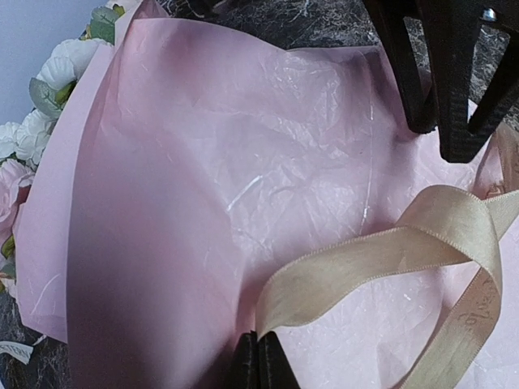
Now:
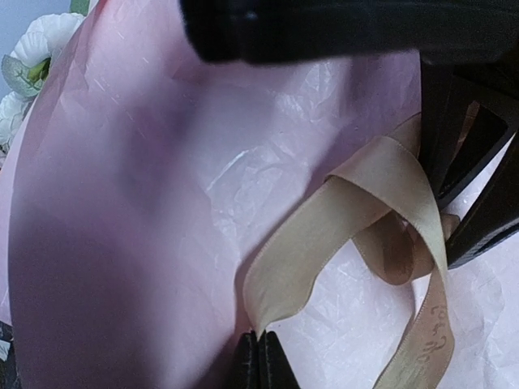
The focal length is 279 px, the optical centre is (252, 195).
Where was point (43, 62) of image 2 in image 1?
[68, 85]
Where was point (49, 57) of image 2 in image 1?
[74, 81]
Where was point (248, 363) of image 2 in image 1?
on the gripper
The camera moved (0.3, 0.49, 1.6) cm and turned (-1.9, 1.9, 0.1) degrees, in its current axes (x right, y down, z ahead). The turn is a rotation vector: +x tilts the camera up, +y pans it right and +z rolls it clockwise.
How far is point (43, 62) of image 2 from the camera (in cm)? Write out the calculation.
Match in image 1: (68, 85)
Lens distortion: too large to triangulate
Estimated depth ≈ 12.2 cm
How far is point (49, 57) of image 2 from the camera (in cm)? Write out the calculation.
Match in image 1: (74, 81)
Lens distortion: too large to triangulate
Estimated depth ≈ 12.3 cm
